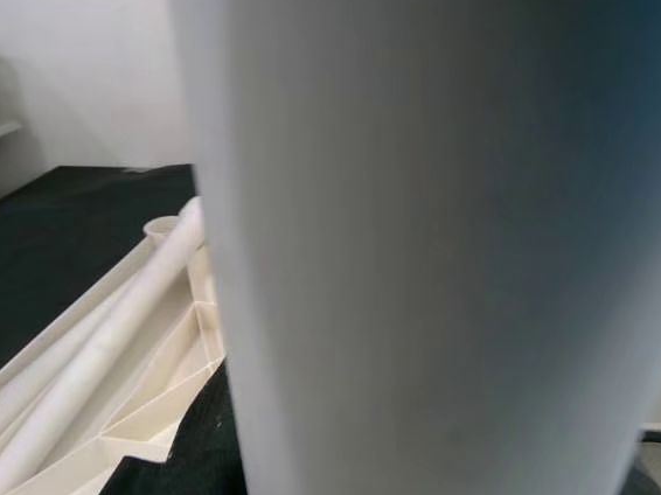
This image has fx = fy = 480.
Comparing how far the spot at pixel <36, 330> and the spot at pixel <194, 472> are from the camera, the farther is the spot at pixel <36, 330>.
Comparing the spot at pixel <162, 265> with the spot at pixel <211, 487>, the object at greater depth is the spot at pixel <162, 265>.
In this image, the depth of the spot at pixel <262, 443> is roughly 2.6 inches.
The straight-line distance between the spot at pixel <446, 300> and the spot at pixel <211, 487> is 1.6 inches.
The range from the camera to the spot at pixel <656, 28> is 1.7 inches.
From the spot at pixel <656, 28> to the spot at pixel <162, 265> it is 19.4 inches.
